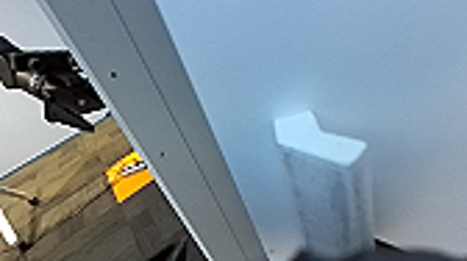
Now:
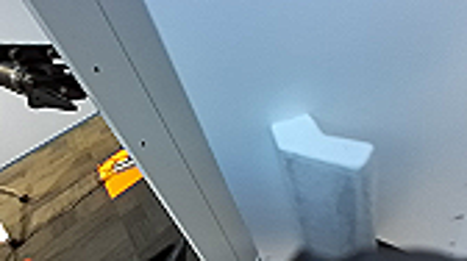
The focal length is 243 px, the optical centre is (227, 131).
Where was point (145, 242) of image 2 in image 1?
[152, 249]
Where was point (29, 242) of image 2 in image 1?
[37, 245]
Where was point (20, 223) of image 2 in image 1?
[29, 226]
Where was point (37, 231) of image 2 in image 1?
[45, 234]
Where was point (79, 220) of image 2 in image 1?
[86, 224]
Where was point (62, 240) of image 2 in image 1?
[70, 243]
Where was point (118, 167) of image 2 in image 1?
[126, 171]
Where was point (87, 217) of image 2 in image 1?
[94, 221]
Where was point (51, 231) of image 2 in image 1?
[59, 235]
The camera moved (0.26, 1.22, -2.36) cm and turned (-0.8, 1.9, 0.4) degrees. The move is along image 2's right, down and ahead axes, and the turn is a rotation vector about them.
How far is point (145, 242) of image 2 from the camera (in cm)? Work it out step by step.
Match in image 1: (152, 249)
Lens distortion: small
With the camera's turn undone = (152, 249) rotated by (0.8, -1.9, -0.4) degrees = (144, 247)
Disparity in y = 247 - 242 = 5 px, too small to triangulate
Depth by eye ≈ 141.3 cm
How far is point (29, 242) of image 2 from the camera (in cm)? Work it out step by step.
Match in image 1: (37, 245)
Lens distortion: small
With the camera's turn undone = (37, 245) rotated by (0.8, -1.9, -0.4) degrees = (26, 245)
Disparity in x = 26 - 29 = -3 px, too small to triangulate
Depth by eye ≈ 172.8 cm
